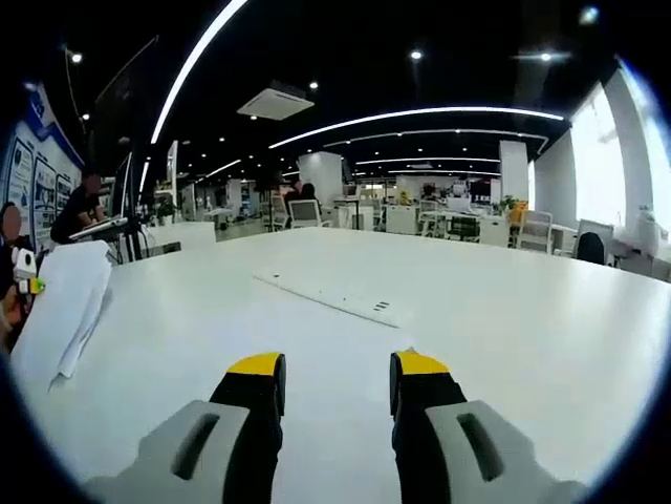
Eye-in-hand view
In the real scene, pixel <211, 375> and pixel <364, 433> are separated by 129 millimetres, point to point.
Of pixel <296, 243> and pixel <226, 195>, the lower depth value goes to pixel <296, 243>.
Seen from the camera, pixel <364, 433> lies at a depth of 102 millimetres.
